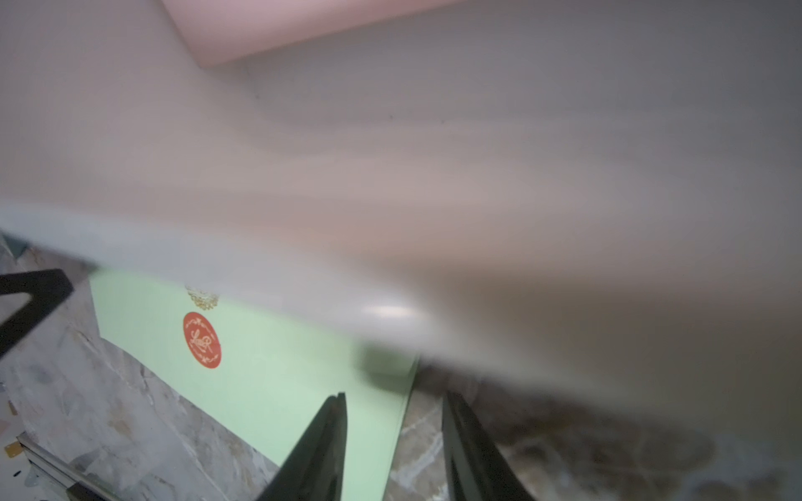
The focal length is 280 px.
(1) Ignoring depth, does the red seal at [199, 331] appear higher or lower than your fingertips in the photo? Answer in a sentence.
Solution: The red seal at [199, 331] is higher in the photo.
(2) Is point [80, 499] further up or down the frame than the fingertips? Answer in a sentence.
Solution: Point [80, 499] is further down in the frame.
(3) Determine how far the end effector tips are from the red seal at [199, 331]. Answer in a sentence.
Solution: Right now, the red seal at [199, 331] is 11.7 centimeters from the gripper tips.
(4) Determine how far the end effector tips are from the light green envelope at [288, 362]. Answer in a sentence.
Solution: Right now, the light green envelope at [288, 362] is 5.6 centimeters from the gripper tips.
